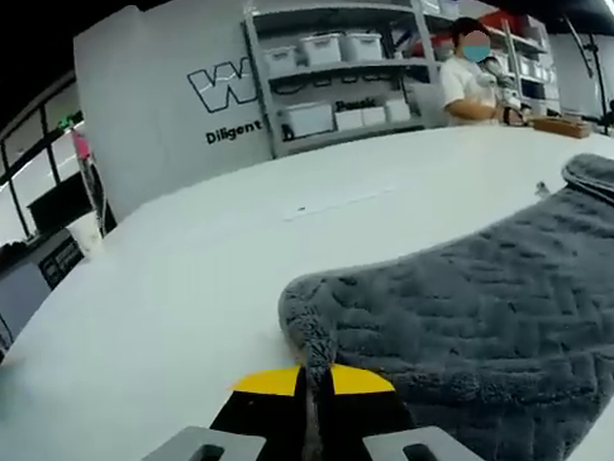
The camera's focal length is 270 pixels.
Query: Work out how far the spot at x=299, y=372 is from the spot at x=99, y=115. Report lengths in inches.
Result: About 112.4 in.
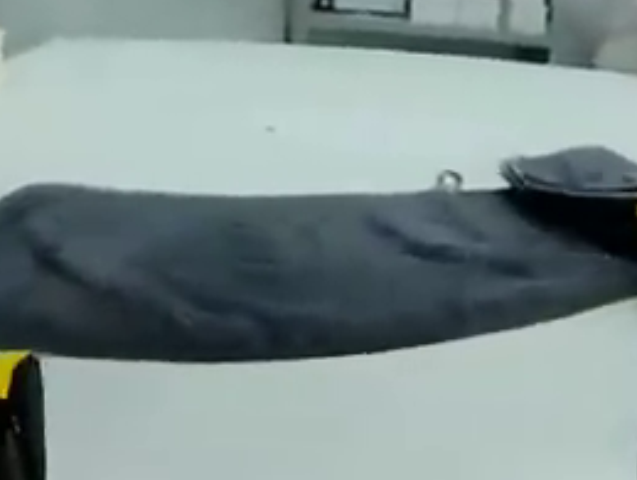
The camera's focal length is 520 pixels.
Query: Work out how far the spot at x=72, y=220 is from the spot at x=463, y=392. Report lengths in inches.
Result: About 10.5 in.
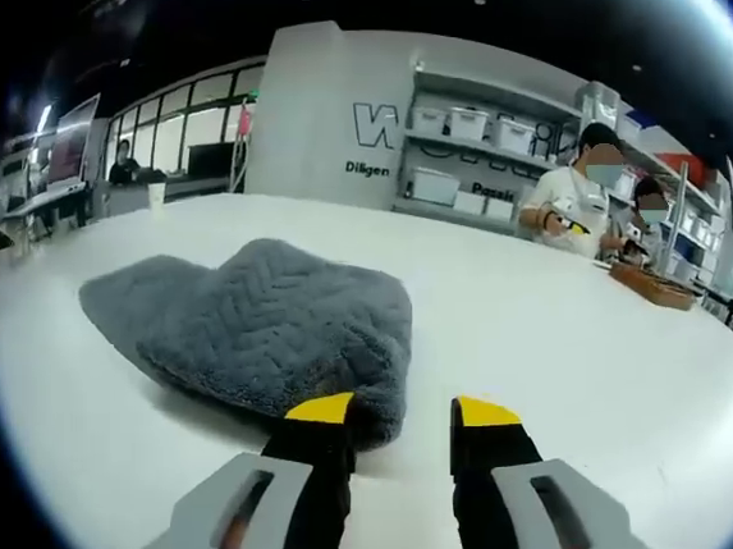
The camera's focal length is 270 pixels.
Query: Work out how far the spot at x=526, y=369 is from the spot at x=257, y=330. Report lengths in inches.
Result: About 9.2 in.
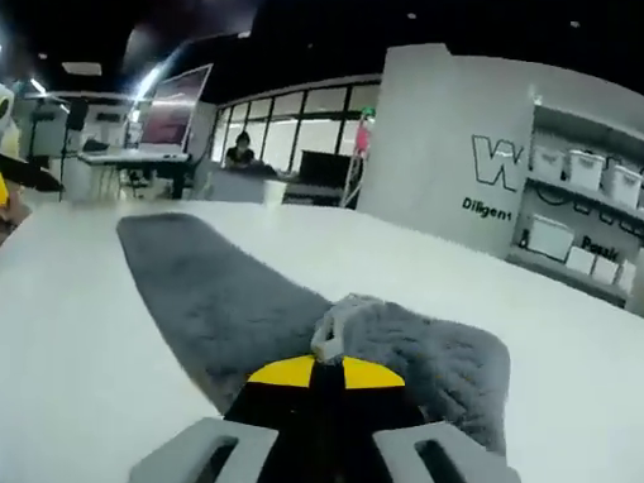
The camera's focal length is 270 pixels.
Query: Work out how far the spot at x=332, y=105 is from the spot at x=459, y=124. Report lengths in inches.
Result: About 96.1 in.
